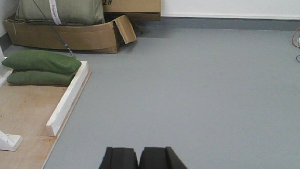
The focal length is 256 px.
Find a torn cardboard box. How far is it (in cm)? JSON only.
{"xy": [66, 36], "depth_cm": 202.5}
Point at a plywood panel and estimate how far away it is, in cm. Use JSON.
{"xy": [3, 163], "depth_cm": 122.1}
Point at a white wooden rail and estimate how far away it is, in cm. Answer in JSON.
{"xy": [68, 98], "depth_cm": 151.8}
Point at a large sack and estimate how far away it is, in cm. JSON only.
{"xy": [61, 2], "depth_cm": 187.5}
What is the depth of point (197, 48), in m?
2.15
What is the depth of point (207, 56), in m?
2.03
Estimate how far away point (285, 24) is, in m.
2.34
